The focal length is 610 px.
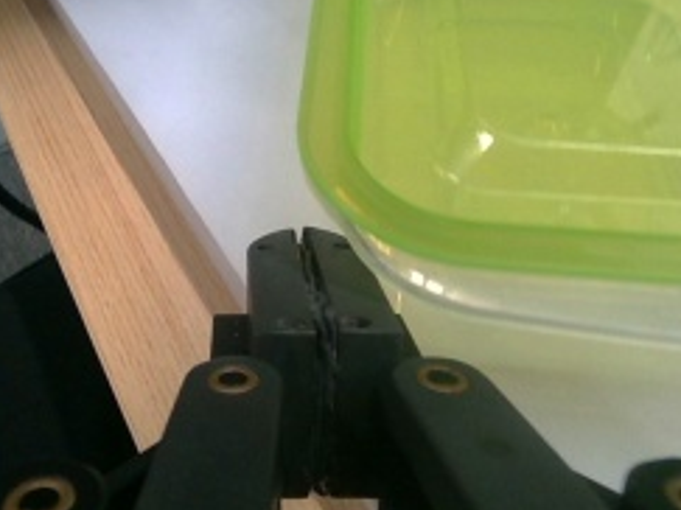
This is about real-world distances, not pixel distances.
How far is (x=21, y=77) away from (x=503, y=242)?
6.56 inches

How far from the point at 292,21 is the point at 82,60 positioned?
7.1 centimetres

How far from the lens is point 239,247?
0.470ft

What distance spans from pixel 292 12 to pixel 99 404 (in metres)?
0.150

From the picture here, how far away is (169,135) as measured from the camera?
163mm

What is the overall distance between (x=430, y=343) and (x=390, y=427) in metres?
0.054

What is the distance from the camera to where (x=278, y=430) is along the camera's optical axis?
0.213 ft

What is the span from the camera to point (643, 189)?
17.9cm

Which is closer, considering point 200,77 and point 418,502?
point 418,502

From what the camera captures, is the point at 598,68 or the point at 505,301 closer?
the point at 505,301

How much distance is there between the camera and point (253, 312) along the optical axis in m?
0.085

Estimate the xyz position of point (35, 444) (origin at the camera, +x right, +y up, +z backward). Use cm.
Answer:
(-10.3, -6.4, -19.3)

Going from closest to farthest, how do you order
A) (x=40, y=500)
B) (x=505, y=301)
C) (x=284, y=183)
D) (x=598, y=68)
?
(x=40, y=500), (x=505, y=301), (x=284, y=183), (x=598, y=68)

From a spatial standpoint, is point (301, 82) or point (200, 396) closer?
point (200, 396)

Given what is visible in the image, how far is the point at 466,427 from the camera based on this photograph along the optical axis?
65 mm

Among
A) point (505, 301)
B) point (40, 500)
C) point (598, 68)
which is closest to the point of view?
point (40, 500)

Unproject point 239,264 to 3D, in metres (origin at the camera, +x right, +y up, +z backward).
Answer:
(-0.023, -0.002, -0.138)

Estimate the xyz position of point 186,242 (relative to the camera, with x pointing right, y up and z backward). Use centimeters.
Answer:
(-4.0, 0.3, -15.5)

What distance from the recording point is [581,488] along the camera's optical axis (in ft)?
0.188

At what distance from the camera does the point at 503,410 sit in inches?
2.74

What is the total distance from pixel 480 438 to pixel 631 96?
170 mm

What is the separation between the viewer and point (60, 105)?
0.188m

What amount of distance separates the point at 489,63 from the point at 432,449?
0.556 feet
